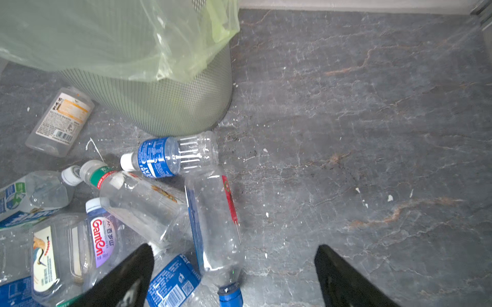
1. Going straight to the Pocari Sweat bottle seen at x=31, y=198 from the blue-labelled bottle seen at x=166, y=157, does the wrist move toward the image's right or left side?
A: left
B: right
A: left
2. Where would the Pocari Sweat bottle seen at x=31, y=198 land, top or bottom, once the image is given a quarter-turn counterclockwise?
A: bottom
B: top
A: bottom
3. Gripper's trailing side when heading for the blue-labelled bottle seen at x=166, y=157, camera view: left or right?
A: right
B: left
A: right
